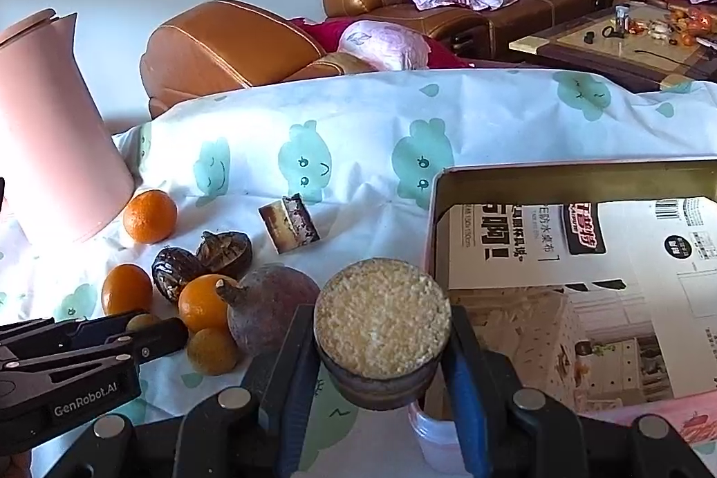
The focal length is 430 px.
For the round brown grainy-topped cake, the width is 3.3 centimeters.
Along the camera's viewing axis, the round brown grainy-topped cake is 10.0 centimeters out.
